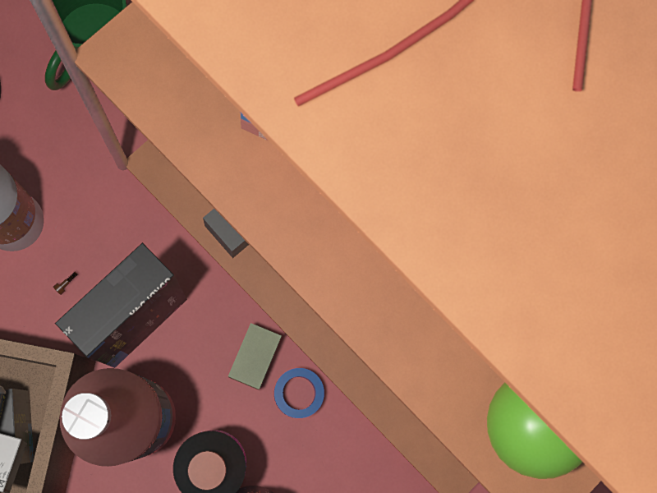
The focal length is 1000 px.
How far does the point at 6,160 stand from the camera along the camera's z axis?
997mm

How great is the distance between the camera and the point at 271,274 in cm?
99.0

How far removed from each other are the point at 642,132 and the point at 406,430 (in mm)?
606

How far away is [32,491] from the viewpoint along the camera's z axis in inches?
32.68

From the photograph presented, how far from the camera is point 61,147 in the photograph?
1004 mm

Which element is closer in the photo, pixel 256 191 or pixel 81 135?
pixel 256 191

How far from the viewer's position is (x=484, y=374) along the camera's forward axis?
0.691 metres

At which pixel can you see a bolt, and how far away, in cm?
(64, 283), 97.2 cm

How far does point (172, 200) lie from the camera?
995mm

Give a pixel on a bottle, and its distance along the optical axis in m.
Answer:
[209, 463], 0.806 m

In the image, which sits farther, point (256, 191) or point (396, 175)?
point (256, 191)

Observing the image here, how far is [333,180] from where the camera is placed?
1.315 feet

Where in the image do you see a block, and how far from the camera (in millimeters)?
[254,357], 950 millimeters

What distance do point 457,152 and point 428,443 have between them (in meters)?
0.613

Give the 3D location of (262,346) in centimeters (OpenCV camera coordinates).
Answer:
(-6.3, 9.5, 95.2)

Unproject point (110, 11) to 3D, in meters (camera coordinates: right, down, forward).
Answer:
(-0.225, -0.243, 1.028)

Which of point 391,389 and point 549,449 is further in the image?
point 391,389

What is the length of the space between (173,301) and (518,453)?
408mm

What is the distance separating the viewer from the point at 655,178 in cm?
41.1

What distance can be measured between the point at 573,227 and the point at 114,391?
0.443 metres
